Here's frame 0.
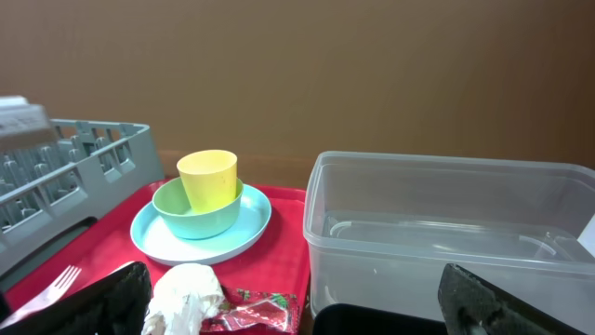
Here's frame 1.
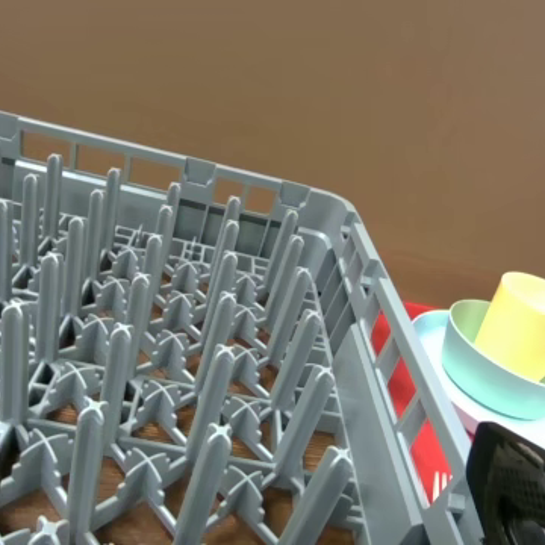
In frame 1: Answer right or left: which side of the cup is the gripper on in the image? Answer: left
